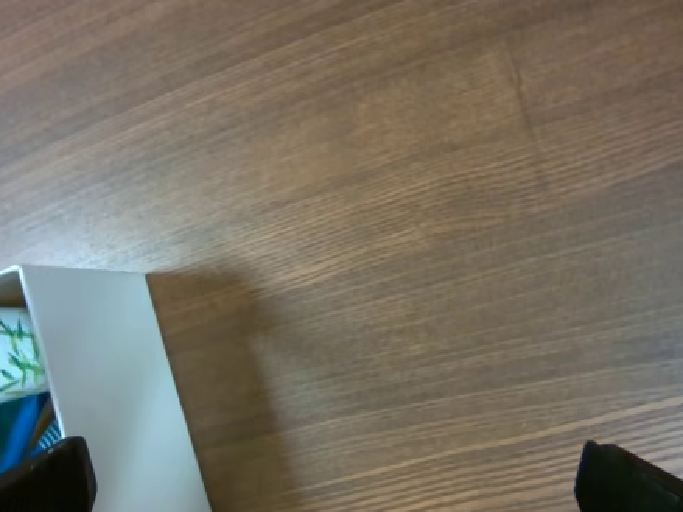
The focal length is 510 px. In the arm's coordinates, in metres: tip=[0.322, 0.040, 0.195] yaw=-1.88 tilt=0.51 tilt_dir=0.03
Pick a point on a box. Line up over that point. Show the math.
Box: at (95, 327)
Spot straight below the gripper: (413, 355)
Offset right in the picture: about -0.168 m
Offset up in the picture: about 0.016 m
Picture right, in the arm's axes = (cos(yaw), sin(yaw)) = (cos(-1.88), sin(-1.88)) = (-0.304, -0.953)
Picture up, in the arm's axes = (-sin(yaw), cos(yaw)) = (0.953, -0.304)
Move = offset right * picture right + offset up * picture up = -0.168 * (-0.304, -0.953) + 0.016 * (0.953, -0.304) = (0.066, 0.155) m
Target = tip + move = (0.322, 0.040) + (0.066, 0.155) = (0.388, 0.195) m
Length of the move = sqrt(0.066^2 + 0.155^2) = 0.168 m
Lined up to begin with (within 0.02 m)? 0.168 >= 0.02, so no
